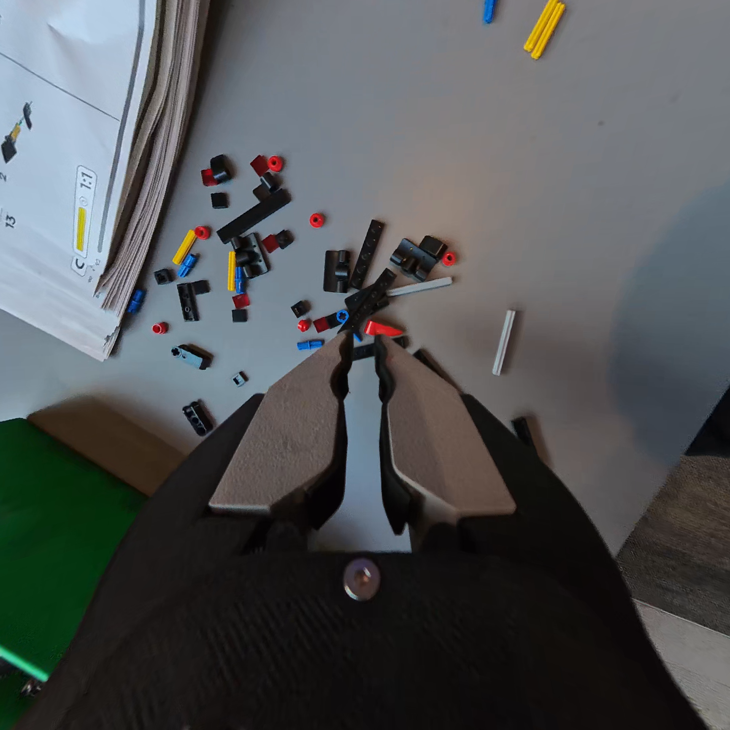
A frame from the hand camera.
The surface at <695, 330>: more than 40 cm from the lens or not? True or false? False
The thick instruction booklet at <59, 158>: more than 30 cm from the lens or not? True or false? False
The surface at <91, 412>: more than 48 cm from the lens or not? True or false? False
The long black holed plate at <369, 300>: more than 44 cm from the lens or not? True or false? False
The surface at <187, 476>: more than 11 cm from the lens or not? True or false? False
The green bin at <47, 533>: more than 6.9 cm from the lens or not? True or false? True
